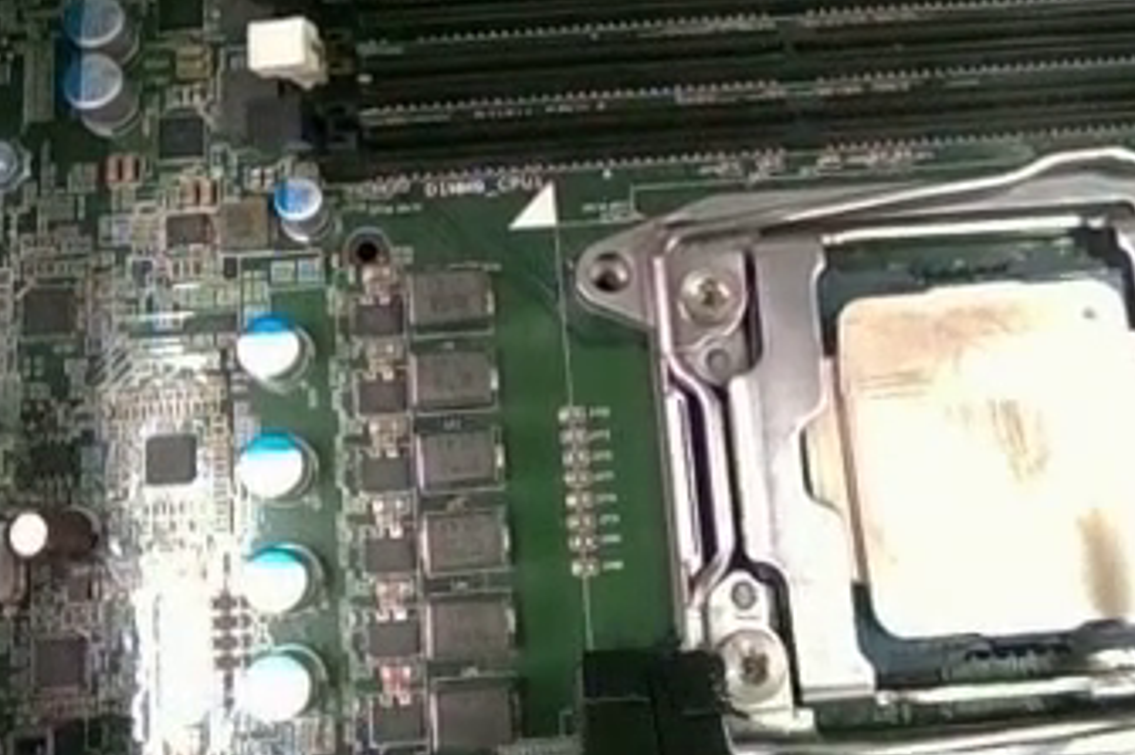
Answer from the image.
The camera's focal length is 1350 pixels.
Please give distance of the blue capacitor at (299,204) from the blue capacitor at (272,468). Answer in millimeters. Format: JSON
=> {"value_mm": 34}
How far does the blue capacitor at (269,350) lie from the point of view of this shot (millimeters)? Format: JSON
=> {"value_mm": 170}
